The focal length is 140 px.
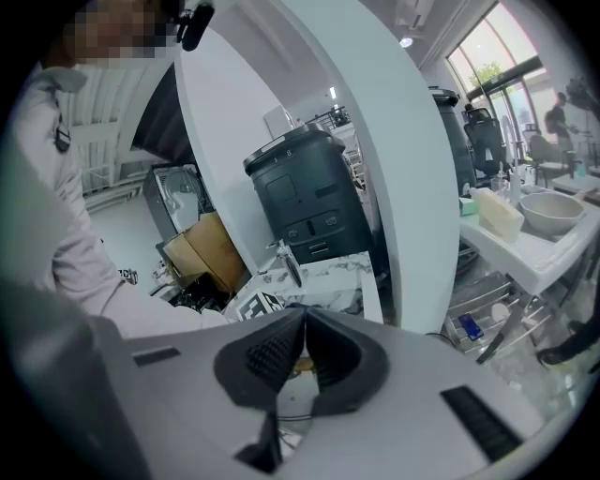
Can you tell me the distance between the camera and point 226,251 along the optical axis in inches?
32.16

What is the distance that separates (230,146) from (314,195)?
738 mm

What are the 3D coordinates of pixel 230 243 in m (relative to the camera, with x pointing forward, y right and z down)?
(0.852, -0.483, 0.026)

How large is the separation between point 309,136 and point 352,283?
643mm

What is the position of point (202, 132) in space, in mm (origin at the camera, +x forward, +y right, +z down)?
(622, -624, -649)

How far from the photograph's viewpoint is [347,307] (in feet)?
1.258

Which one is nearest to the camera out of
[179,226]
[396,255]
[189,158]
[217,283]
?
[396,255]

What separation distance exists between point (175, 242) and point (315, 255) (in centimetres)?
83.9

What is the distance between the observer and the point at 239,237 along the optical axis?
81.0 centimetres

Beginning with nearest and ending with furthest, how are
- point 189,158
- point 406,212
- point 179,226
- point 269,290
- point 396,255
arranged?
1. point 406,212
2. point 396,255
3. point 269,290
4. point 179,226
5. point 189,158

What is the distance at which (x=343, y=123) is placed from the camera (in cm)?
400.6

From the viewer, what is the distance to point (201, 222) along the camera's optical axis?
2.303 ft

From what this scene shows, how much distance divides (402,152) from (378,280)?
2.452ft

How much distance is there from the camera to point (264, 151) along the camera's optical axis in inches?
23.30

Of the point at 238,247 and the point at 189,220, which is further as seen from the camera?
the point at 189,220

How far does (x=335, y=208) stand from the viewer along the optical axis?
0.699 metres

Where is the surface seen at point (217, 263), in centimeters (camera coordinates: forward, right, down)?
(75.3, -51.3, 14.6)

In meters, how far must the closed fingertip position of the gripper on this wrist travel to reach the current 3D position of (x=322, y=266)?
0.359

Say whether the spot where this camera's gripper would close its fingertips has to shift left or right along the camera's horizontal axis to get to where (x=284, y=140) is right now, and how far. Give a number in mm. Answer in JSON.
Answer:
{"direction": "left", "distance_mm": 84}

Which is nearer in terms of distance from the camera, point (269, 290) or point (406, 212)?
point (406, 212)

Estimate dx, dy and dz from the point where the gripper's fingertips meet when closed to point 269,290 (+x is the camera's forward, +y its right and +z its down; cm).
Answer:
(38.0, -12.0, 13.2)

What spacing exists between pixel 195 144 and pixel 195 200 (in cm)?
90.4

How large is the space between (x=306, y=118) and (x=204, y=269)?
5.608 m

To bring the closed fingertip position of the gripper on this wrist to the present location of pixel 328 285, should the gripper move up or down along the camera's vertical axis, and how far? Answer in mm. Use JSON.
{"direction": "down", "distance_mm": 84}

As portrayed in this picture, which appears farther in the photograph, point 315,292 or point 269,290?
point 269,290

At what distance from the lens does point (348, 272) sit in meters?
0.422

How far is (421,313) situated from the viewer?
0.443 metres
